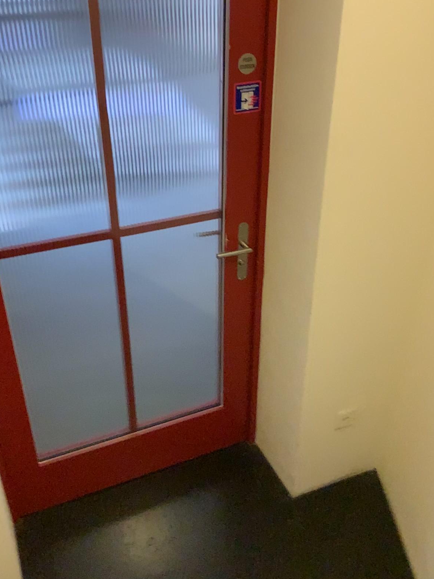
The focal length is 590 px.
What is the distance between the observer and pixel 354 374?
7.08 feet

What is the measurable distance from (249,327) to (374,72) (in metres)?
1.07

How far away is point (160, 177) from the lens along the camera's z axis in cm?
324

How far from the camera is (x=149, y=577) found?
2092 millimetres

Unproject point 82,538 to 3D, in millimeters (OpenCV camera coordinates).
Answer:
(-496, 920, 2213)

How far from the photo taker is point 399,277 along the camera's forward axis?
77.6 inches

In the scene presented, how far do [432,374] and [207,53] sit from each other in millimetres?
1693

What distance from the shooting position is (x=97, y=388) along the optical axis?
291 centimetres

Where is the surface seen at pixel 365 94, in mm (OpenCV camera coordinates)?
(394, -515, 1544)

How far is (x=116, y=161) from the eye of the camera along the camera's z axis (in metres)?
3.29

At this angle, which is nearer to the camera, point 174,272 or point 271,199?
point 271,199

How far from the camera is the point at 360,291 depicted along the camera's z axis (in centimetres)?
194

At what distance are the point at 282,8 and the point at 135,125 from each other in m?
1.60

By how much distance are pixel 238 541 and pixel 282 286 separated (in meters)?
0.97

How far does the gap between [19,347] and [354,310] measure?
75.3 inches

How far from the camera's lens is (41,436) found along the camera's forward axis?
102 inches

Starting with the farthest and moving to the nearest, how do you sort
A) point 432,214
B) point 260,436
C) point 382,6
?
point 260,436 → point 432,214 → point 382,6

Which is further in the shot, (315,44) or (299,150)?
(299,150)

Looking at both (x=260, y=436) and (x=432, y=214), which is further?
(x=260, y=436)

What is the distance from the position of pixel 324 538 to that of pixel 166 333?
1424 mm

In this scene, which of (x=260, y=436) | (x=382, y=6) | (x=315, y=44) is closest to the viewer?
(x=382, y=6)

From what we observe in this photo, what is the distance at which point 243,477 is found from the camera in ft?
8.06

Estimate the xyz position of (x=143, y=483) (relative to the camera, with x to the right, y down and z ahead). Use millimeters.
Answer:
(-297, 783, 2421)
